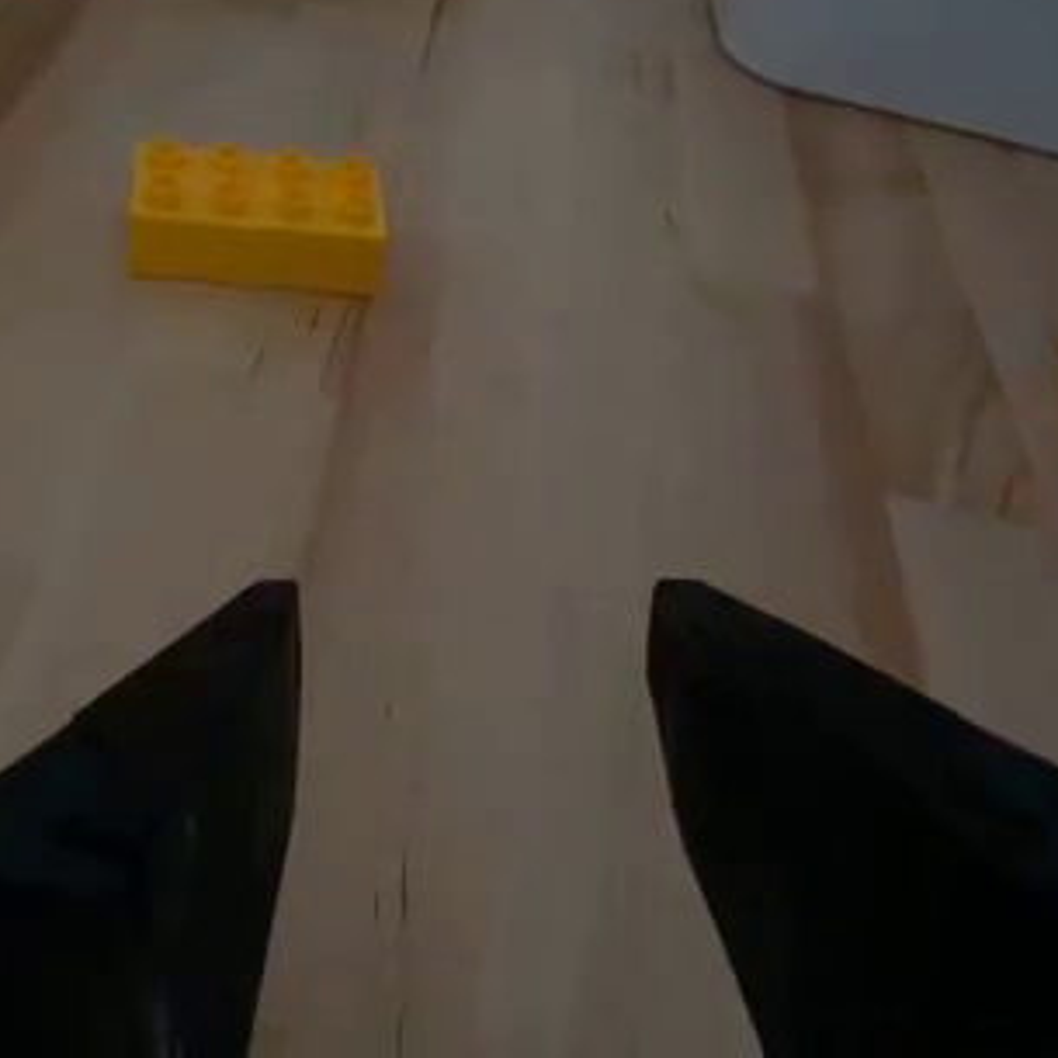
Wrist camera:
**Question:** Give me the width of the long yellow brick, please.
**Answer:** Close to 1.4 inches.

**Question:** The long yellow brick — real length?
**Answer:** It measures roughly 2.5 inches.

